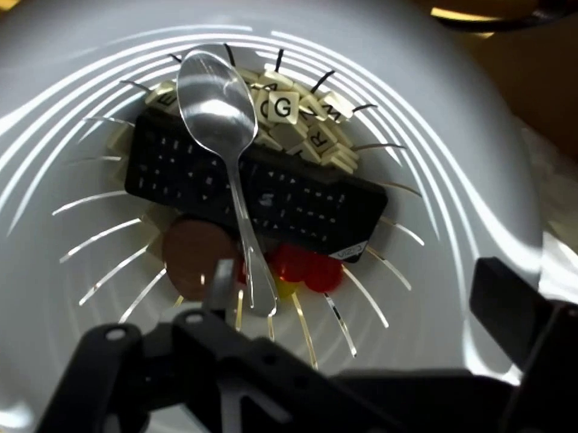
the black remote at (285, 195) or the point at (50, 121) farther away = black remote at (285, 195)
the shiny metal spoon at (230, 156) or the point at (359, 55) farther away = shiny metal spoon at (230, 156)
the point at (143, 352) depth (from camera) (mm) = 106
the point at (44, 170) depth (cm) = 22.2
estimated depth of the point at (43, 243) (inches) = 9.5
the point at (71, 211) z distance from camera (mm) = 262
